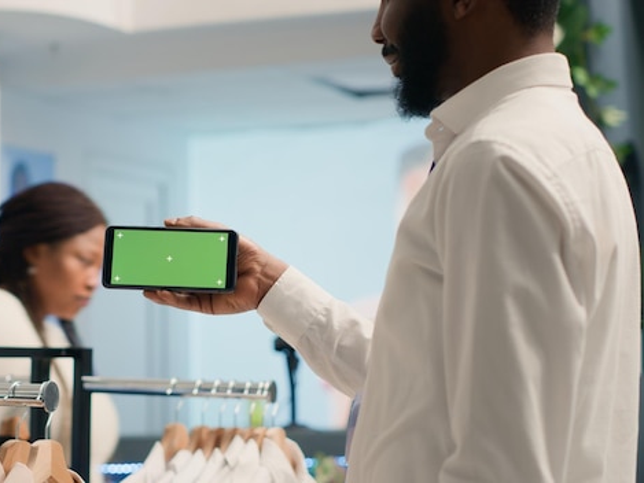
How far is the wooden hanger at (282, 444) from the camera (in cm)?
200.2
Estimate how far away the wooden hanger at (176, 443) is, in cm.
198.4
